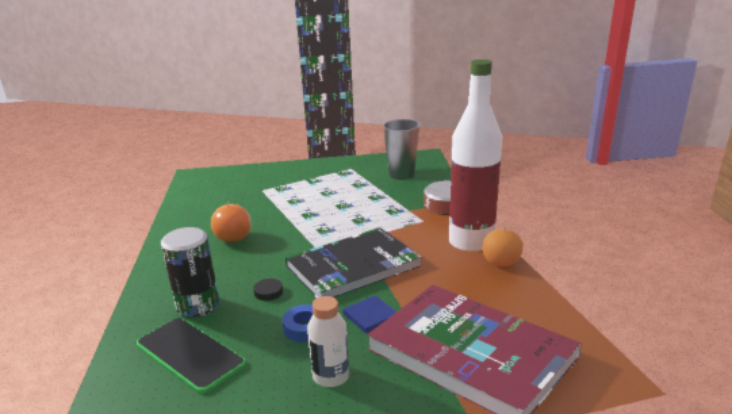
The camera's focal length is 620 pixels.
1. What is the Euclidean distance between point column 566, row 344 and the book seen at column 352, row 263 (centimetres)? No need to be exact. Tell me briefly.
35 cm
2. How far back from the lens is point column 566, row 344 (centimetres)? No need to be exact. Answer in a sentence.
Point column 566, row 344 sits about 78 cm away.
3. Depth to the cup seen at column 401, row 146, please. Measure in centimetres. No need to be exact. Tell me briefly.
128 cm from the camera.
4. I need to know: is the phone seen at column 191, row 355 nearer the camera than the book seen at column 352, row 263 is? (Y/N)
Y
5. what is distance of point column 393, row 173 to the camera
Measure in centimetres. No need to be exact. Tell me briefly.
Approximately 132 cm.
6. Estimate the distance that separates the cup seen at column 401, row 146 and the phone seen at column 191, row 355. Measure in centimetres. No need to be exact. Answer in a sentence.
They're about 65 cm apart.
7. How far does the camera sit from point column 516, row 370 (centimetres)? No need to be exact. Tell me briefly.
74 cm or so.
